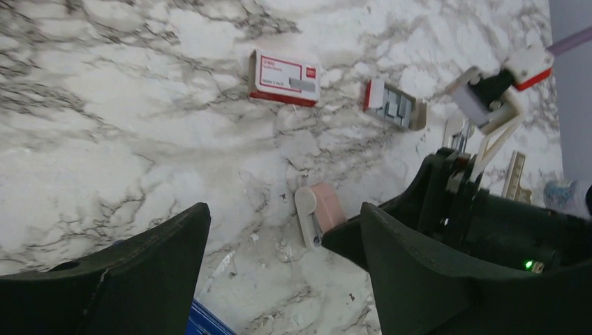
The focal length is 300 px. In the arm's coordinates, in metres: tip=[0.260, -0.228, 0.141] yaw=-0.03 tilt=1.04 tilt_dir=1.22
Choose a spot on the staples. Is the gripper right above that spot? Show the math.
Staples: at (392, 106)
Where the gripper would land: (218, 203)
Gap right in the picture ≈ 0.194 m
Gap up in the picture ≈ 0.109 m
Picture right, in the arm's axes = (cos(yaw), sin(yaw)) = (cos(-0.03), sin(-0.03)) = (1.000, -0.030)
Picture up, in the arm's axes = (-sin(yaw), cos(yaw)) = (0.030, 1.000)
Move = gap right × picture right + gap up × picture up = 0.194 × (1.000, -0.030) + 0.109 × (0.030, 1.000) = (0.197, 0.103) m
Goal = tip + move = (0.260, -0.228) + (0.197, 0.103) = (0.457, -0.125) m
Distance to move = √(0.197² + 0.103²) = 0.222 m
Lined up (within 0.02 m)? 0.222 ≥ 0.02, so no
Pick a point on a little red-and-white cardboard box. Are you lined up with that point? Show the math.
Little red-and-white cardboard box: at (285, 77)
Where the gripper would land: (218, 203)
Gap right in the picture ≈ 0.054 m
Gap up in the picture ≈ 0.117 m
Picture right, in the arm's axes = (cos(yaw), sin(yaw)) = (cos(-0.03), sin(-0.03)) = (1.000, -0.030)
Picture up, in the arm's axes = (-sin(yaw), cos(yaw)) = (0.030, 1.000)
Move = gap right × picture right + gap up × picture up = 0.054 × (1.000, -0.030) + 0.117 × (0.030, 1.000) = (0.058, 0.115) m
Goal = tip + move = (0.260, -0.228) + (0.058, 0.115) = (0.318, -0.113) m
Distance to move = √(0.058² + 0.115²) = 0.129 m
Lined up (within 0.02 m)? 0.129 ≥ 0.02, so no
